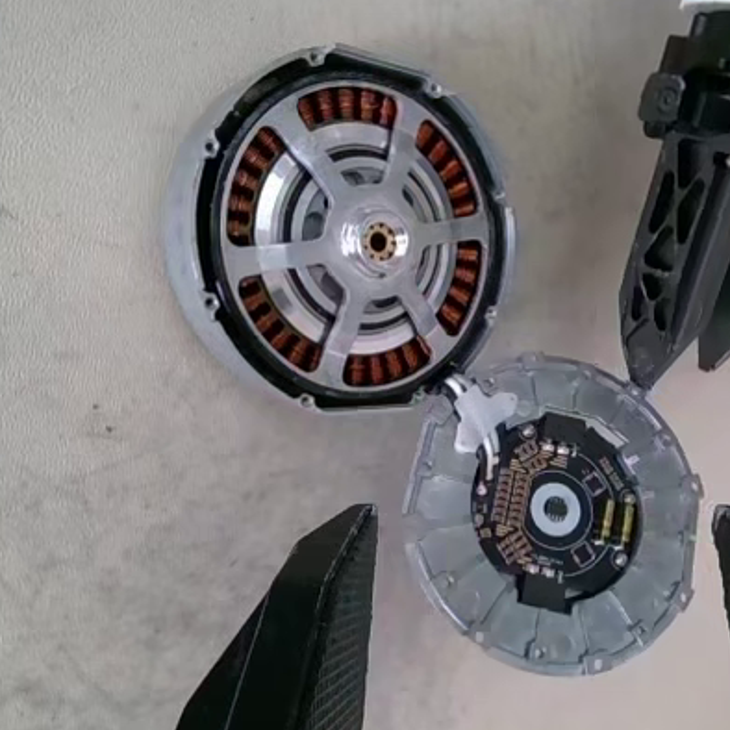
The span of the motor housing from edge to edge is 9 cm.
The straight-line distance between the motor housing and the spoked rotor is 4 cm.
